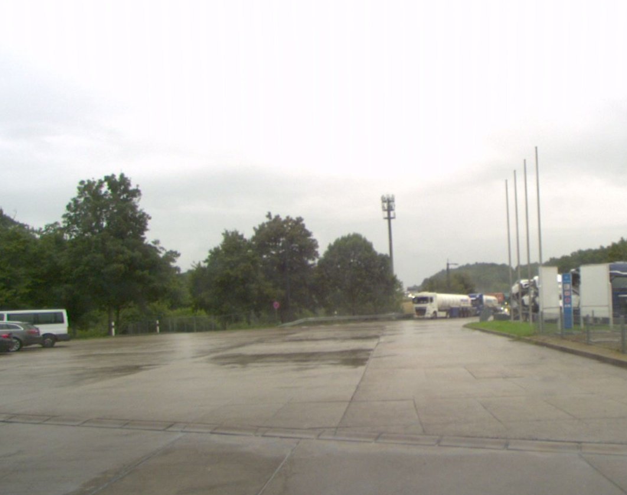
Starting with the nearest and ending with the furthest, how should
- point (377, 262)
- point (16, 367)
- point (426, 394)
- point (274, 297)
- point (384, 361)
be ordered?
1. point (426, 394)
2. point (384, 361)
3. point (16, 367)
4. point (274, 297)
5. point (377, 262)

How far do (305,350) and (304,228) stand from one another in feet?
135

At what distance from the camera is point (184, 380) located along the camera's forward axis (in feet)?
44.5

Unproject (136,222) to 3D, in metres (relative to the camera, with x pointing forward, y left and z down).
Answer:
(47.32, 13.78, -1.76)

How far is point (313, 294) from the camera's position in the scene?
60604mm

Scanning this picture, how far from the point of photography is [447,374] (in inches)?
472

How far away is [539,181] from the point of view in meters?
27.8

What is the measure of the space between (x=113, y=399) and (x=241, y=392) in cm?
240

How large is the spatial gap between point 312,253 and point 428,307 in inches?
675

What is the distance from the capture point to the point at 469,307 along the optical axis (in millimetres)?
76385

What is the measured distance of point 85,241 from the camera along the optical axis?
45.9 meters

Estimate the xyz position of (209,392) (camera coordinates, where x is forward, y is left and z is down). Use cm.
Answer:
(1114, 204, 296)

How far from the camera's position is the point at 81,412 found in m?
9.62

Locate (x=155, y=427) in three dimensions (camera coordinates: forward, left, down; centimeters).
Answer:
(806, 223, 263)

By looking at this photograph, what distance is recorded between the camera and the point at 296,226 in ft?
206

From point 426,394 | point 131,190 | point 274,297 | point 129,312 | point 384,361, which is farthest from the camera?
point 129,312

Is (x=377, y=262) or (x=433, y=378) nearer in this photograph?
(x=433, y=378)

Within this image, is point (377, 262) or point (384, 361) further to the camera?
point (377, 262)

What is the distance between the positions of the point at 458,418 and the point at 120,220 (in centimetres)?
4193

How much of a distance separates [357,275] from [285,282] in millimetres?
8704

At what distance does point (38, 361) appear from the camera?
21.8m

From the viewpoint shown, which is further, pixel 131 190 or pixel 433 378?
pixel 131 190

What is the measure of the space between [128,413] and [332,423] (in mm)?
3759
